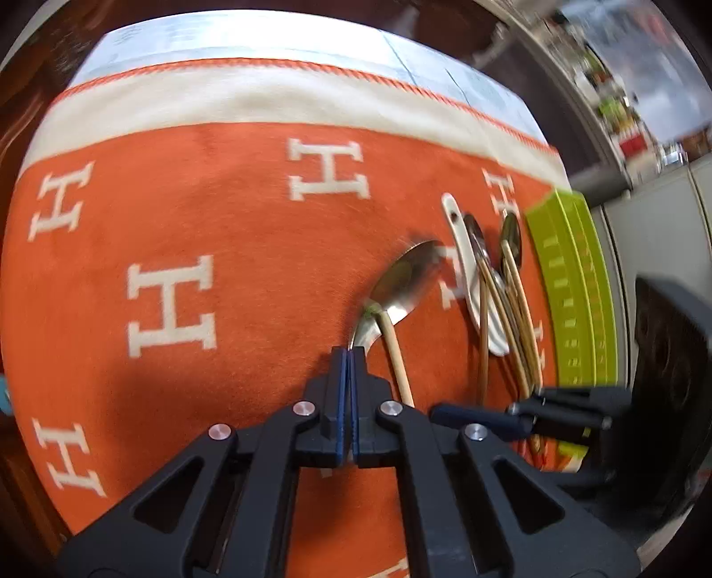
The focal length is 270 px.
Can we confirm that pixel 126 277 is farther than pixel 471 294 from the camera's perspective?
No

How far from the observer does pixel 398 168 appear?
174 mm

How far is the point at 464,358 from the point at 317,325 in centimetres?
10.0

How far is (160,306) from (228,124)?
0.111 meters

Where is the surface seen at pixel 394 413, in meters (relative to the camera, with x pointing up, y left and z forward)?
(-0.041, -0.014, 0.076)

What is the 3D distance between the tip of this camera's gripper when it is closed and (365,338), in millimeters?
12

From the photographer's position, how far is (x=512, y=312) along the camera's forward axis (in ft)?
0.566

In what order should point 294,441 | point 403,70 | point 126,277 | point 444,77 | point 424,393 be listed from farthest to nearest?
point 444,77 → point 403,70 → point 424,393 → point 126,277 → point 294,441

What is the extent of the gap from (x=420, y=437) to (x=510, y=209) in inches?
9.14

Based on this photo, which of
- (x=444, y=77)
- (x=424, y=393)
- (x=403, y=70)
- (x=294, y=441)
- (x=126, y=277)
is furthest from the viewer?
(x=444, y=77)

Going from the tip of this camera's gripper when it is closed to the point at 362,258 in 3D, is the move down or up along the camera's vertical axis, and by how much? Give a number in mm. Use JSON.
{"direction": "up", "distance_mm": 46}

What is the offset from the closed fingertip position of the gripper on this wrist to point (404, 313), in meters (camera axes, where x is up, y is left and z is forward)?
(0.016, -0.031, 0.018)

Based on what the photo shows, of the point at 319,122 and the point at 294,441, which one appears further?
the point at 319,122

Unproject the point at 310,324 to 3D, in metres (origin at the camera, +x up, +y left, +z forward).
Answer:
(-0.022, 0.019, 0.131)

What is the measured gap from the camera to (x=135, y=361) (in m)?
0.094

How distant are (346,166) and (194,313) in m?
0.119

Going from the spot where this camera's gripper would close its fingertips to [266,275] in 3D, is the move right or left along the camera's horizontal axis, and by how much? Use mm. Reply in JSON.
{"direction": "left", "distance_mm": 40}

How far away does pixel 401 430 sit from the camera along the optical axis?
0.070 metres

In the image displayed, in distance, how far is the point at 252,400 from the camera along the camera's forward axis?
0.369 feet

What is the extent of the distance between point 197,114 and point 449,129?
205 millimetres

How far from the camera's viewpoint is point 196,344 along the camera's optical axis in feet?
0.356

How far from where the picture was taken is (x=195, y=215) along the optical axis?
0.391ft

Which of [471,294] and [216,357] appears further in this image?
[471,294]

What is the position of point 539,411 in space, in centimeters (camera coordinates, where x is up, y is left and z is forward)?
(-7.4, -10.6, 11.2)

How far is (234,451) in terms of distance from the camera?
6.2cm

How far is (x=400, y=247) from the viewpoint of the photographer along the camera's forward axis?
0.160m

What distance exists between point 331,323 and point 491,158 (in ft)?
0.749
